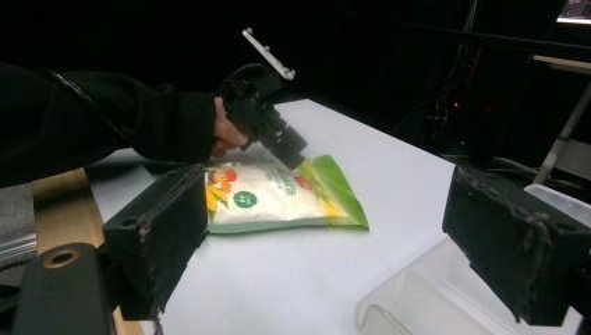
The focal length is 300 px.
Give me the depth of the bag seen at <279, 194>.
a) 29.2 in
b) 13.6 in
b
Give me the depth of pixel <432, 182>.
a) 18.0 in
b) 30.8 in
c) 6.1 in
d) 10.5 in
a
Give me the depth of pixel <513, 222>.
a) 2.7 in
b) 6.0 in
a
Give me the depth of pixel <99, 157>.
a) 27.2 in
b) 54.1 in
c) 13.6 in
c
